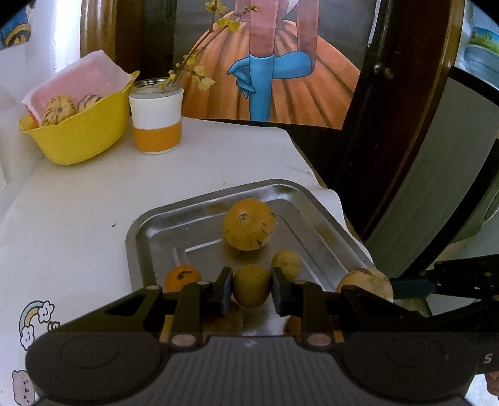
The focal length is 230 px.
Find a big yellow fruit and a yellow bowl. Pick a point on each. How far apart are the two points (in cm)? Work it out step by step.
Big yellow fruit: at (249, 224), depth ≈ 19.6 cm
Yellow bowl: at (81, 137), depth ≈ 23.9 cm
Difference in the image plane ≈ 25.7 cm
Depth difference = 23.9 - 19.6 = 4.3 cm
Total distance = √(difference in the image plane² + depth difference²) = √(25.7² + 4.3²) = 26.1 cm
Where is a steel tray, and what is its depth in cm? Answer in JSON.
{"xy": [147, 225], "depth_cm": 21.6}
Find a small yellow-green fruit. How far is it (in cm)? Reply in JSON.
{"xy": [252, 284], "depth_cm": 13.3}
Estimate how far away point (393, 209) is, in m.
0.72
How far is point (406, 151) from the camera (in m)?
0.62
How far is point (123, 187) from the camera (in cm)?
26.5
